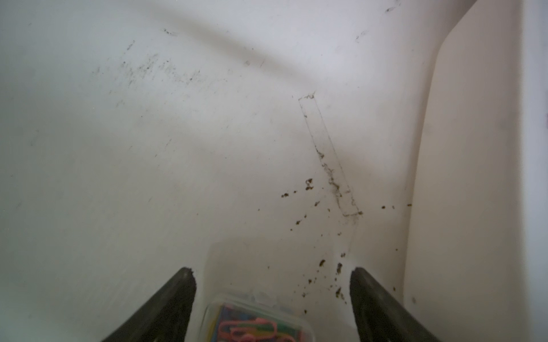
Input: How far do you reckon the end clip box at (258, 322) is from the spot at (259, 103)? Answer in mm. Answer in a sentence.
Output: The distance of the end clip box at (258, 322) from the spot at (259, 103) is about 125 millimeters.
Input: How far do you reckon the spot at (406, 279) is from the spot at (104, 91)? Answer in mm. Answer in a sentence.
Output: The distance of the spot at (406, 279) from the spot at (104, 91) is about 222 millimeters.
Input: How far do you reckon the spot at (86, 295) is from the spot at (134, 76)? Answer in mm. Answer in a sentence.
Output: The distance of the spot at (86, 295) from the spot at (134, 76) is about 130 millimeters.
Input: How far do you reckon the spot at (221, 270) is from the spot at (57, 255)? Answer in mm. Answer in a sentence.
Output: The distance of the spot at (221, 270) from the spot at (57, 255) is about 91 millimeters.
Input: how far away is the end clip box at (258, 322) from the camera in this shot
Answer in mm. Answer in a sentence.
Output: The camera depth at the end clip box at (258, 322) is 103 millimeters.
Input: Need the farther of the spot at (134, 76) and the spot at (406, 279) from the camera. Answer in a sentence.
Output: Given the spot at (134, 76) and the spot at (406, 279), the farther one from the lens is the spot at (134, 76).
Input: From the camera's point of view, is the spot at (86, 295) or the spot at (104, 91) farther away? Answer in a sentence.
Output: Between the spot at (104, 91) and the spot at (86, 295), the object deeper in the scene is the spot at (104, 91).
